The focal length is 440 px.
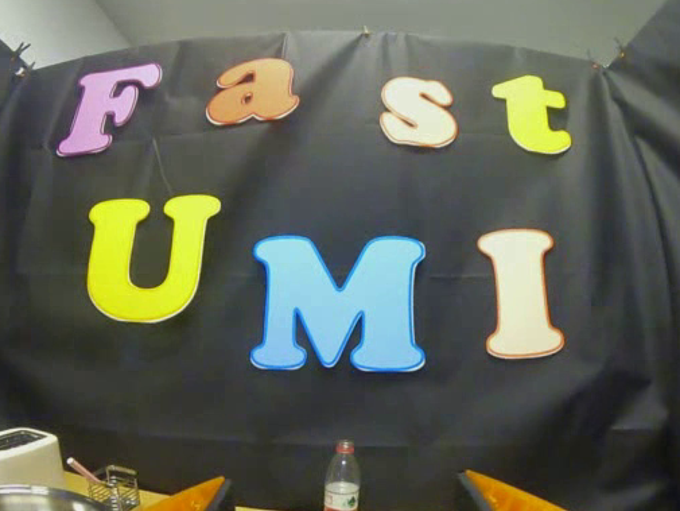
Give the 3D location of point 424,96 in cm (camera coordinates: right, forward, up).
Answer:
(20.9, 99.9, 45.3)

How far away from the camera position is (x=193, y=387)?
32.55 inches

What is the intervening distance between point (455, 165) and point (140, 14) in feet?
8.11

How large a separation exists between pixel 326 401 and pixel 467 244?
462 millimetres

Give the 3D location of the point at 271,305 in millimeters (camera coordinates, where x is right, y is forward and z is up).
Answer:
(-140, 865, -113)

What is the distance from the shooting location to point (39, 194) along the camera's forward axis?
928 mm

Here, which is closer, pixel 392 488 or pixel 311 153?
pixel 392 488

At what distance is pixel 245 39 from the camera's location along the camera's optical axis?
108.5 centimetres

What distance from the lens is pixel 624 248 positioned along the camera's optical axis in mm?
793

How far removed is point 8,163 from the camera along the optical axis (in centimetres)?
95.2

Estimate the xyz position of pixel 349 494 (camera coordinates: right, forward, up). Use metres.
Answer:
(0.017, 0.624, -0.451)

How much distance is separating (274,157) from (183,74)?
0.44 m

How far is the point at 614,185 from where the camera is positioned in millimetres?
849

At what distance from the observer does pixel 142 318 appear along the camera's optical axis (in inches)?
33.75

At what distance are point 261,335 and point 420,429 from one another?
0.39m

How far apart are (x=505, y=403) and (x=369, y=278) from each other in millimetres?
398

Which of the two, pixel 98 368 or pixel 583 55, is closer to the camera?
pixel 98 368

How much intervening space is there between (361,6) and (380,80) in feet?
5.36

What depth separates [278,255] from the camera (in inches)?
35.11

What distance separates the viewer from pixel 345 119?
0.98 meters

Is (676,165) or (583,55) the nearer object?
(676,165)
